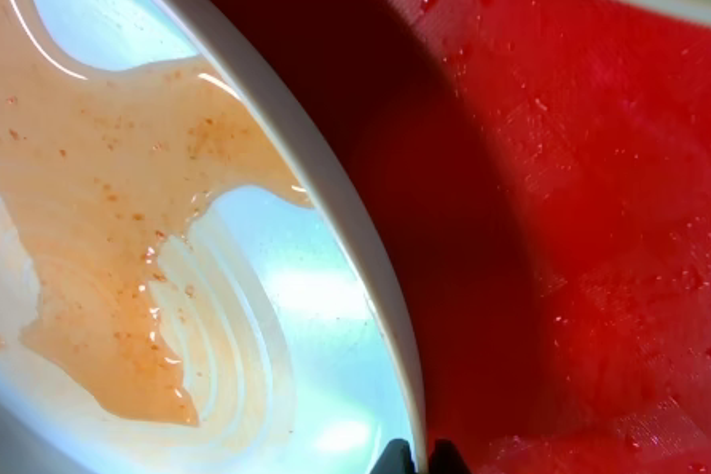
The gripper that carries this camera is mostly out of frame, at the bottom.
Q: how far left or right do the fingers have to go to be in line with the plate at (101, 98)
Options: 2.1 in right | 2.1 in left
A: 2.1 in left
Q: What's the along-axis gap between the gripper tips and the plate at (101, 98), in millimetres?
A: 19 mm
